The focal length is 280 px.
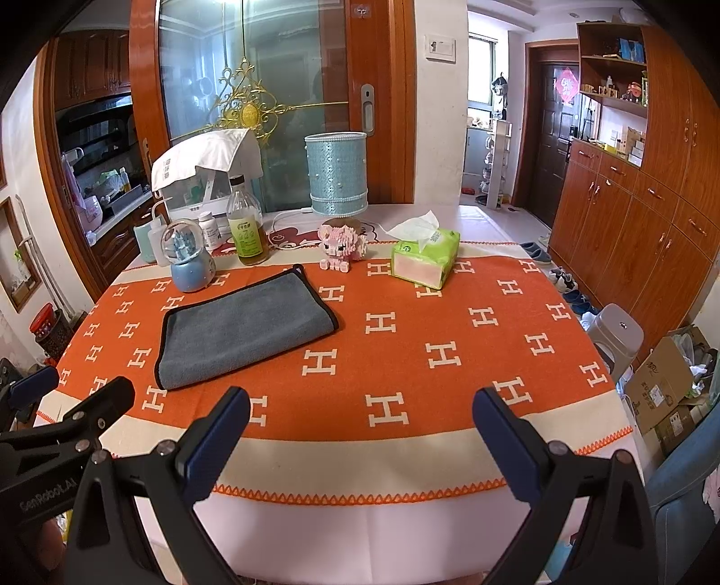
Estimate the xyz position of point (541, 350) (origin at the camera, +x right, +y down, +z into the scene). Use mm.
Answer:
(287, 66, 369)

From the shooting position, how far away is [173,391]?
0.333m

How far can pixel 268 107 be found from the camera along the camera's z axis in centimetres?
62.4

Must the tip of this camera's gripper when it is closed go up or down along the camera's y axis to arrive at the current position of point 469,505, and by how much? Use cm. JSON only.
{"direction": "down", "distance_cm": 17.3}

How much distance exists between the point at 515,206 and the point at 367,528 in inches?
140.15

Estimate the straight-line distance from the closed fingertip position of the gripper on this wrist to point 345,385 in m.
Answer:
0.230

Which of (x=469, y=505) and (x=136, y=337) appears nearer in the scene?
(x=469, y=505)

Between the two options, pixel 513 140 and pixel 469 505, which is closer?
pixel 469 505

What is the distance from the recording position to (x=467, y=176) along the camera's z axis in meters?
2.974

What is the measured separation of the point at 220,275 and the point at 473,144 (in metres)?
3.354

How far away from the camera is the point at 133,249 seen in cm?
133.1

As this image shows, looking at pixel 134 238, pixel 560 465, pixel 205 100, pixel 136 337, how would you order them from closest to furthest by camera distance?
pixel 560 465, pixel 136 337, pixel 205 100, pixel 134 238

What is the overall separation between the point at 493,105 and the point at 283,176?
325.3 cm

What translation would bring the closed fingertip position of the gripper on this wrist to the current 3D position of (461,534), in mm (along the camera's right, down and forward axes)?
(102, 195, 69)

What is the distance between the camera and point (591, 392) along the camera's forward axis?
11.74 inches

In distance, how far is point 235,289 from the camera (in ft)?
1.682

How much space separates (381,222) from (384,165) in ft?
0.682

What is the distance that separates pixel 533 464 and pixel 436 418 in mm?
263

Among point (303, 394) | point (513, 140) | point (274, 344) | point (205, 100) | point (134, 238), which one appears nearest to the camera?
point (303, 394)

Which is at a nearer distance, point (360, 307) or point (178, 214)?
point (360, 307)

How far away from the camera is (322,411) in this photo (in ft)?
1.052

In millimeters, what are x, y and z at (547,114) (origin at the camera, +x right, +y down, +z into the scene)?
(2053, -2143, 1922)

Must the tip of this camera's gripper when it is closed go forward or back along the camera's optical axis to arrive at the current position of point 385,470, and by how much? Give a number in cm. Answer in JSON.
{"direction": "forward", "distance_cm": 13.4}

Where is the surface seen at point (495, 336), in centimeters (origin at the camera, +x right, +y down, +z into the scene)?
(21.2, 4.3, 39.8)

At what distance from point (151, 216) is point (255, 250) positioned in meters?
0.391

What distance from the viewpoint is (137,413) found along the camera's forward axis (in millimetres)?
296

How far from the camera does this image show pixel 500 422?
3.38 inches
